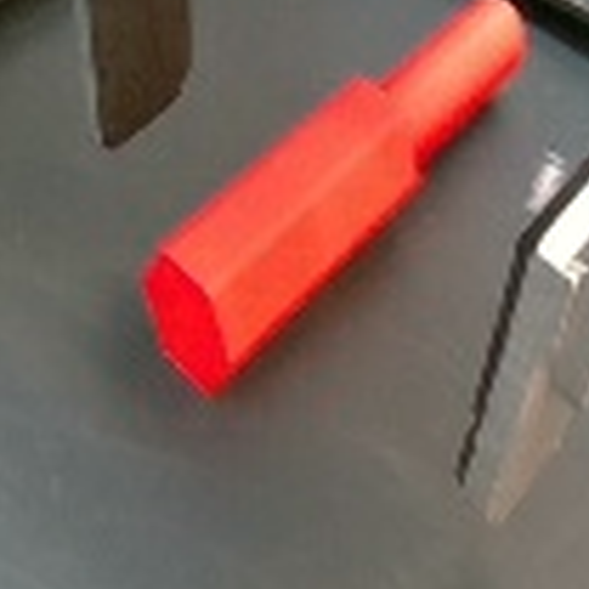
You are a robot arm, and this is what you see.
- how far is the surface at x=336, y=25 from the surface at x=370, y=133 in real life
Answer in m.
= 0.062
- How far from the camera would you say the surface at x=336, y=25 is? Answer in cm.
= 22.9
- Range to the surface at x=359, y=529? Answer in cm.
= 14.8
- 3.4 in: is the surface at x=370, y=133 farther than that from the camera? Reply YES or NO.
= YES
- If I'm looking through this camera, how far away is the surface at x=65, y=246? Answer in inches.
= 7.0
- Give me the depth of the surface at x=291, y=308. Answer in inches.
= 6.4
